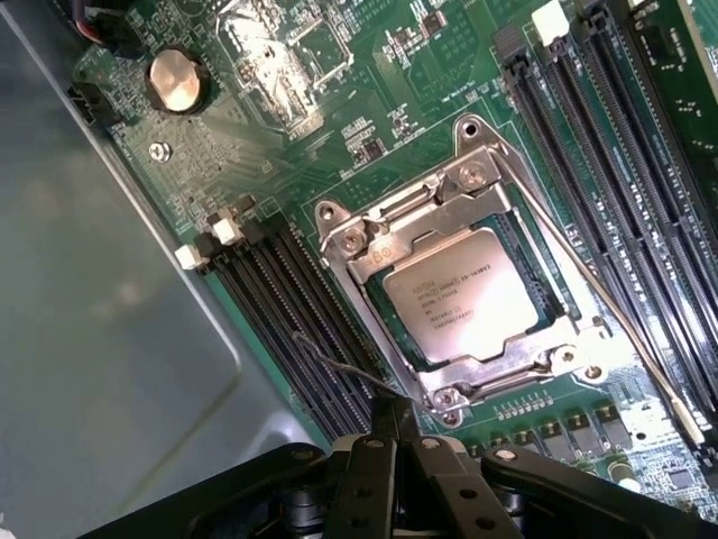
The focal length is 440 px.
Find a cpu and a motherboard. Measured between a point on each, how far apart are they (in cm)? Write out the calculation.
Cpu: pixel (462, 295), depth ≈ 15.0 cm
Motherboard: pixel (224, 158), depth ≈ 16.4 cm
Gap across the image ≈ 9.9 cm
Depth gap = 16.4 - 15.0 = 1.4 cm
Straight-line distance = √(gap across the image² + depth gap²) = √(9.9² + 1.4²) = 10.0 cm
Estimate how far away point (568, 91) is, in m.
0.125
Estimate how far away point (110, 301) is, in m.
0.146
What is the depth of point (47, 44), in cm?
16.6
